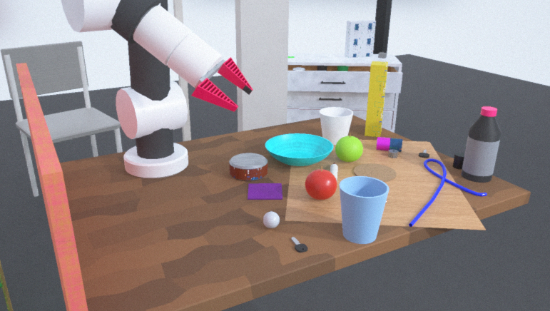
* **est. distance the tile at (x=265, y=191) to the spot at pixel (x=325, y=78):** 73.2 inches.
* **est. distance the box at (x=376, y=98) to the key at (x=299, y=246):** 23.4 inches.
* **est. distance the spot at pixel (x=384, y=304) to the cap at (x=458, y=160):** 39.8 inches.
* **est. distance the spot at pixel (x=483, y=170) to the spot at pixel (x=391, y=168):** 7.4 inches.
* **est. distance the spot at pixel (x=243, y=129) to the spot at pixel (x=202, y=291):** 73.9 inches.
* **the tile at (x=265, y=191) compared to the key at (x=299, y=246), nearer:** The key.
